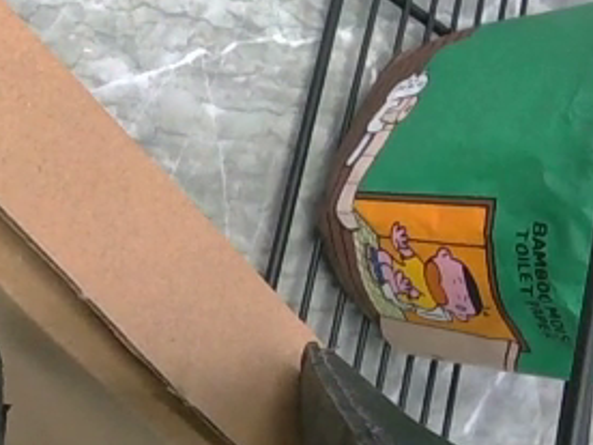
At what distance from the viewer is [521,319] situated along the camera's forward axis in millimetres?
256

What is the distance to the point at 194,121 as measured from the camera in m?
0.30

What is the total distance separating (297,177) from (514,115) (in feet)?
0.29

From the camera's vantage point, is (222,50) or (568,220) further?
(222,50)

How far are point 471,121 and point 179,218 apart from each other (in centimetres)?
15.0

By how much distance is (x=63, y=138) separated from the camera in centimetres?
12.5

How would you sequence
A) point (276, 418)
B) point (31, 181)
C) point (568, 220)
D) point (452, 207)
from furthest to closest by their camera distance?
point (452, 207) → point (568, 220) → point (276, 418) → point (31, 181)

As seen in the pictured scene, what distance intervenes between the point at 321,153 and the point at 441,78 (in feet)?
0.19

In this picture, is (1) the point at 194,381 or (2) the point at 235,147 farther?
(2) the point at 235,147

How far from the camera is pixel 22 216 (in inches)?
4.64

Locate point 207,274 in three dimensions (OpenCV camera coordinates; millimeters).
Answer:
(-15, 9, 139)

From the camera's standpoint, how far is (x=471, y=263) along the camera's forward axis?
259 mm

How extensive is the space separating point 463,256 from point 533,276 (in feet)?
0.08

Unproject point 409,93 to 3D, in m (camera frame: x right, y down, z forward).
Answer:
(0.038, -0.044, 0.303)

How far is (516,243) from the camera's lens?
0.25m

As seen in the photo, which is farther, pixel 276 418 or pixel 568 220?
pixel 568 220

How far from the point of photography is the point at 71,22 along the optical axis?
276mm

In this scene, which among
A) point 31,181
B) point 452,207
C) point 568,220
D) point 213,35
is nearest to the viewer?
point 31,181

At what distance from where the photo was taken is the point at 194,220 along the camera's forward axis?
5.49 inches

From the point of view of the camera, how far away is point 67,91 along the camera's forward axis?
4.97 inches

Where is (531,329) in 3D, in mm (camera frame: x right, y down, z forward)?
(68, 32, 257)

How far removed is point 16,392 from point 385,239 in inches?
5.71

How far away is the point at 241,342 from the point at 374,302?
0.17m
